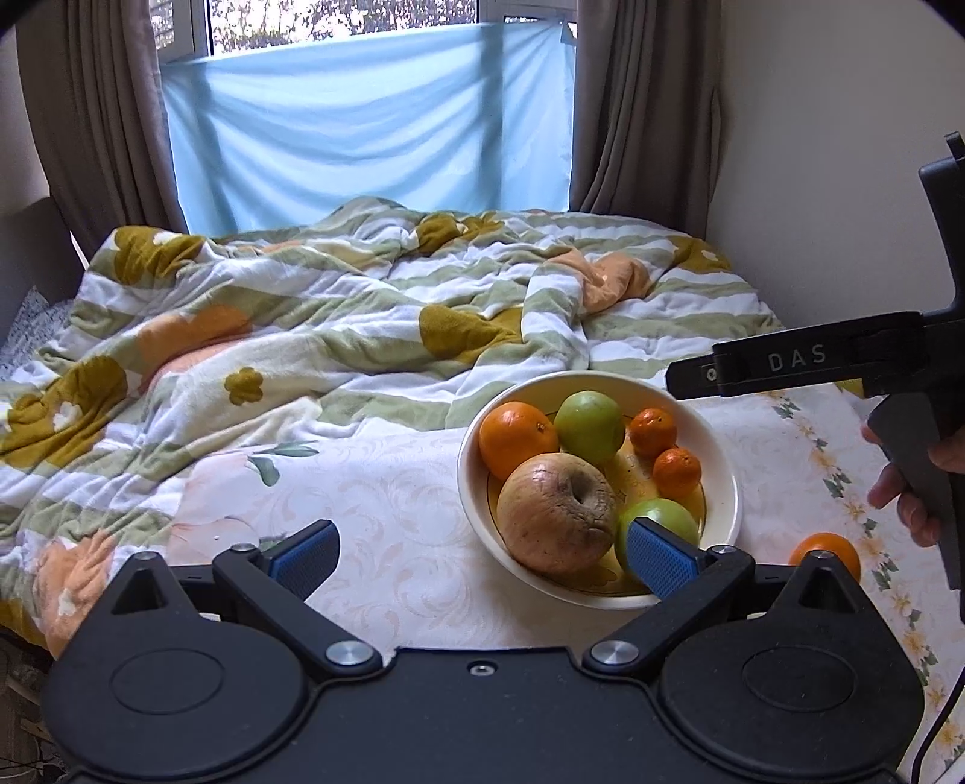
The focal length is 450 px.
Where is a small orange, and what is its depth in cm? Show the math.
Position in the image: (514, 431)
Edge pixels: (480, 455), (547, 418)
Size in pixels = sqrt((547 - 480)^2 + (455 - 418)^2) = 77 px
True size: about 5.1 cm
Distance from the camera = focal length * true size / size in pixels = 450 * 5.1 / 77 = 29.8 cm
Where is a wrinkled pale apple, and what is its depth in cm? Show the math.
Position in the image: (558, 505)
Edge pixels: (529, 459), (584, 568)
Size in pixels = sqrt((584 - 529)^2 + (568 - 459)^2) = 122 px
True size: about 6.7 cm
Distance from the camera = focal length * true size / size in pixels = 450 * 6.7 / 122 = 24.7 cm
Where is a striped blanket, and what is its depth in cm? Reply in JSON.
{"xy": [383, 316], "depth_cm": 72.3}
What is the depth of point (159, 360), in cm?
67.0
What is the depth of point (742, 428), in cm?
35.7
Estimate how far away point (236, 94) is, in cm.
94.5
